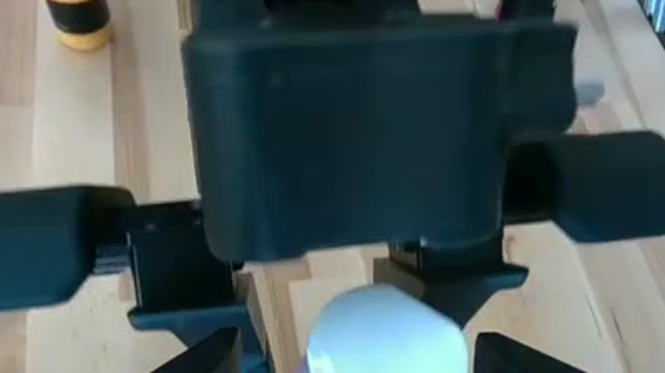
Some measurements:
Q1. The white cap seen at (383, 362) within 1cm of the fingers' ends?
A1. no

